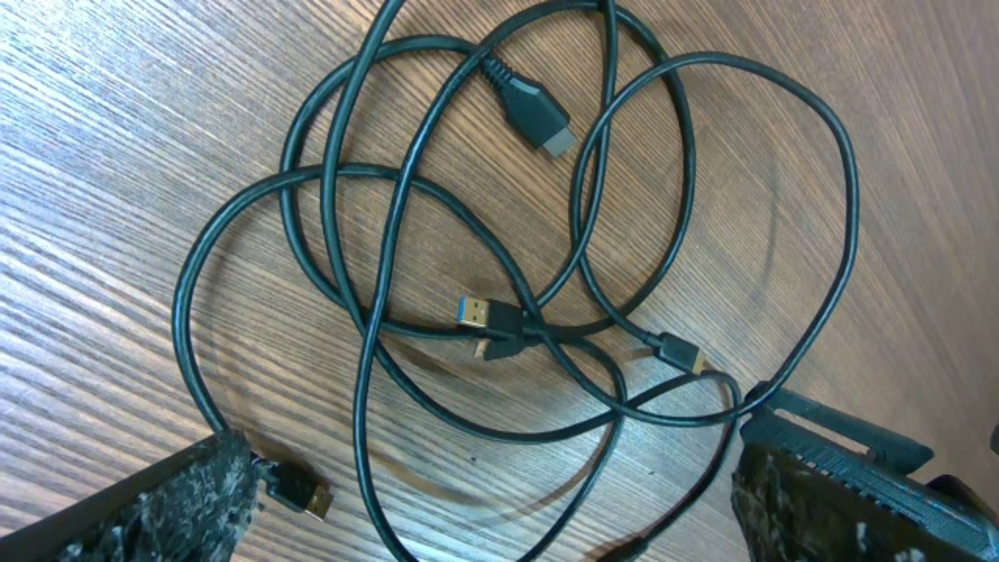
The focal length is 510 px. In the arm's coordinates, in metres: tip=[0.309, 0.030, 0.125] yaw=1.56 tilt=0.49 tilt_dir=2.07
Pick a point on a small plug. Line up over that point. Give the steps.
Small plug: at (536, 111)
Spot straight below the gripper: (366, 297)
Offset right in the picture ≈ 0.073 m
Offset up in the picture ≈ 0.077 m
Picture right, in the arm's axes = (cos(yaw), sin(yaw)) = (cos(1.56), sin(1.56)) = (0.011, 1.000)
Picture up, in the arm's axes = (-sin(yaw), cos(yaw)) = (-1.000, 0.011)
Move = offset right × picture right + offset up × picture up = 0.073 × (0.011, 1.000) + 0.077 × (-1.000, 0.011) = (-0.076, 0.074) m
New position = tip + move = (0.309, 0.030) + (-0.076, 0.074) = (0.233, 0.104) m
Length of the move = √((-0.076)² + 0.074²) = 0.106 m
Lined up before the move (within 0.02 m)? 0.106 ≥ 0.02, so no
